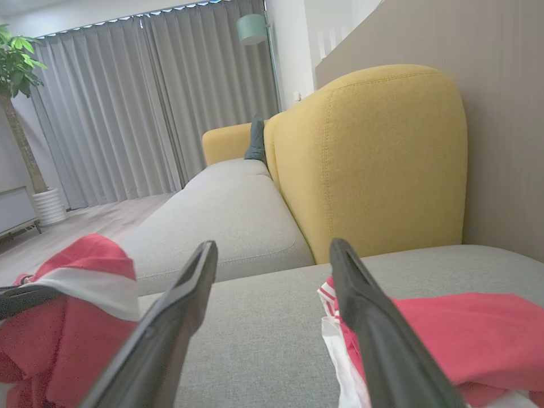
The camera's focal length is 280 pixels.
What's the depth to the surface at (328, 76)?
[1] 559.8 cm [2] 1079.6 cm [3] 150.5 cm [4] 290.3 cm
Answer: [3]
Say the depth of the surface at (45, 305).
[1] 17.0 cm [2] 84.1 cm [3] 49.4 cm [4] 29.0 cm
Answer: [1]
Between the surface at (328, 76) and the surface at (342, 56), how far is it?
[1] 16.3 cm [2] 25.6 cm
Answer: [2]
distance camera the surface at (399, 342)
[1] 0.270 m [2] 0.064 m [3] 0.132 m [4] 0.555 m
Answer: [2]
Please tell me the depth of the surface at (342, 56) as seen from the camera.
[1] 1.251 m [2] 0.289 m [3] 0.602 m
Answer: [1]
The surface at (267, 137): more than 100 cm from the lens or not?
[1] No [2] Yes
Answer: [2]
